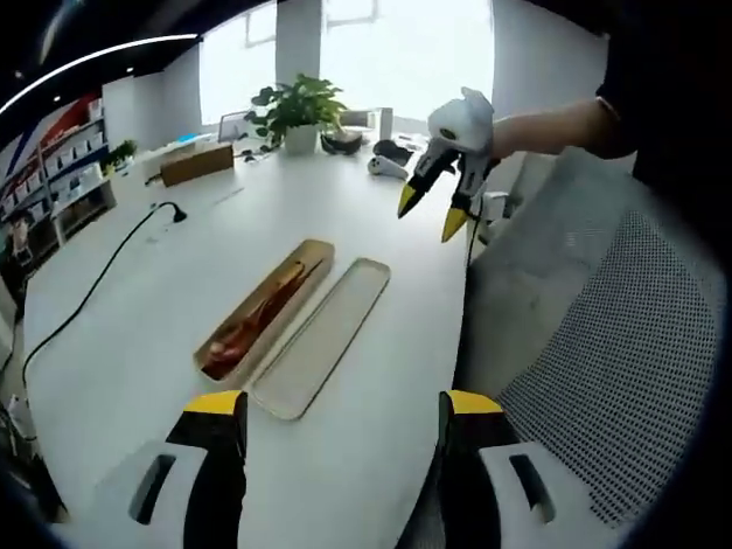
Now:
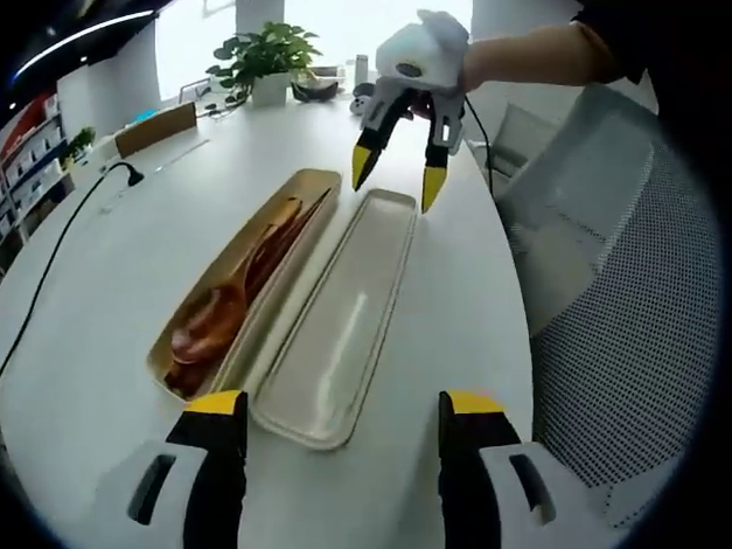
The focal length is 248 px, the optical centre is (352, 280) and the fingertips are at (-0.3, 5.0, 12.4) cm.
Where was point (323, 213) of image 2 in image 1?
[319, 275]
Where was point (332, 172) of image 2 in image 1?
[329, 244]
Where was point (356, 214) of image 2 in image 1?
[342, 277]
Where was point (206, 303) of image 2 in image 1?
[235, 328]
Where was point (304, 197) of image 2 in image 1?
[306, 262]
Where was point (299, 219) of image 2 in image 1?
[299, 279]
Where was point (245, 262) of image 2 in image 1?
[259, 308]
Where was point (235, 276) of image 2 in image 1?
[251, 316]
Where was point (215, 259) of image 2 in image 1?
[241, 303]
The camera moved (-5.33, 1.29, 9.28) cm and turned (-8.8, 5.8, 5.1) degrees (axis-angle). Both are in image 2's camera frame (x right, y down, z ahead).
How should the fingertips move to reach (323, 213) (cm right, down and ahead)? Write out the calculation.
Match in image 1: (319, 275)
Lens distortion: small
With the camera's turn undone = (319, 275) rotated by (8.8, -5.8, -5.1) degrees = (290, 240)
Shift in x = 290 − 323 = -33 px
Pixels from centre = 290 − 352 = -62 px
Depth = (focal length × move right − pixels from centre × move ahead) / shift = (248 × (-5.33) − (-62) × 9.28) / (-33) = (-1321.84 − (-575.36)) / (-33) = -746.48 / (-33) = 22.6 cm
Right of the camera ≈ -2.7 cm
Down from the camera ≈ -6.3 cm
From the fingertips = (right, down, depth) − fingertips = (-2.7, -6.3, 22.6) − (-0.3, 5.0, 12.4) = (-2.4, -11.3, 10.2) cm
Between the fingers? no
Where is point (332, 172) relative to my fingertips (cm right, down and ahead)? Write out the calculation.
Match in image 1: (329, 244)
Lens distortion: small
With the camera's turn undone = (329, 244) rotated by (8.8, -5.8, -5.1) degrees = (297, 207)
Shift in x = 297 − 332 = -35 px
Pixels from centre = 297 − 352 = -55 px
Depth = (focal length × move right − pixels from centre × move ahead) / shift = (248 × (-5.33) − (-55) × 9.28) / (-35) = (-1321.84 − (-510.4)) / (-35) = -811.44 / (-35) = 23.2 cm
Right of the camera ≈ -2.0 cm
Down from the camera ≈ -10.8 cm
From the fingertips = (right, down, depth) − fingertips = (-2.0, -10.8, 23.2) − (-0.3, 5.0, 12.4) = (-1.7, -15.8, 10.8) cm
Between the fingers? no
